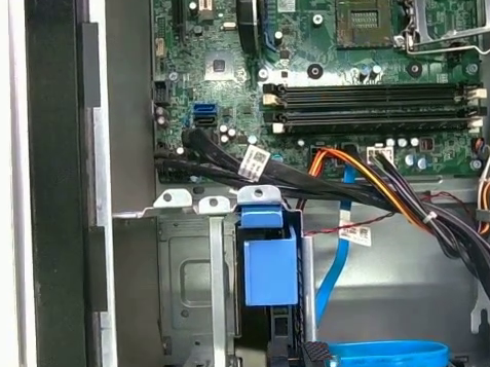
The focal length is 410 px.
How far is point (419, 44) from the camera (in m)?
0.301
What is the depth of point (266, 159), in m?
0.230
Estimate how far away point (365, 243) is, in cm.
26.6
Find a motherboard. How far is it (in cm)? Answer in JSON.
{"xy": [286, 58], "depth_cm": 30.4}
